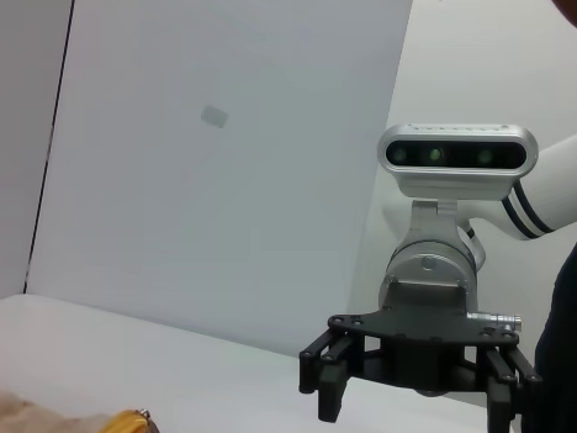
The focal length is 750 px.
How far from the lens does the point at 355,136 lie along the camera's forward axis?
0.865 metres

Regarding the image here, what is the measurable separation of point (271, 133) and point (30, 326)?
1.128 feet

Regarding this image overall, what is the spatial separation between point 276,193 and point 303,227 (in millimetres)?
52

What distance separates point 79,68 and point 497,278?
1152mm

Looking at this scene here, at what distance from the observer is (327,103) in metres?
0.865

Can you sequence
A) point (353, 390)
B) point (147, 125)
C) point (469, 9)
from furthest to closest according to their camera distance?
point (469, 9) > point (147, 125) > point (353, 390)

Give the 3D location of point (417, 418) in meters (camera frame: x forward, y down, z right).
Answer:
(0.751, 0.199, 0.126)

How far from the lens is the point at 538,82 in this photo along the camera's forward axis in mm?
1590

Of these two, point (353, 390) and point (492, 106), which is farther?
point (492, 106)

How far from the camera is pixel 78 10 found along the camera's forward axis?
0.882 m

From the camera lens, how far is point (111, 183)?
35.60 inches

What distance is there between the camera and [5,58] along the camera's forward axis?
76.6cm

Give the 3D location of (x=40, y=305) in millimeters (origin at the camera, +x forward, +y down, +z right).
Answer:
(877, 105, -293)

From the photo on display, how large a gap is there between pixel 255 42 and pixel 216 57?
49mm

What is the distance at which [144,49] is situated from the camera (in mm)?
883

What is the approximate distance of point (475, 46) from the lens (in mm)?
1589

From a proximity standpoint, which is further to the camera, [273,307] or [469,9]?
[469,9]

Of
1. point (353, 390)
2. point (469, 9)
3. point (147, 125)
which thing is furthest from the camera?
point (469, 9)

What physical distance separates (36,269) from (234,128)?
0.305 meters

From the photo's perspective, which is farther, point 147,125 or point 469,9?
point 469,9

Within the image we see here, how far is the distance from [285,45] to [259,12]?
47 mm

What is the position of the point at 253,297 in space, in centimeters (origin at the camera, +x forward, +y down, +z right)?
(89.1, 9.7, -4.2)

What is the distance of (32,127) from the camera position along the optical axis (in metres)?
0.855
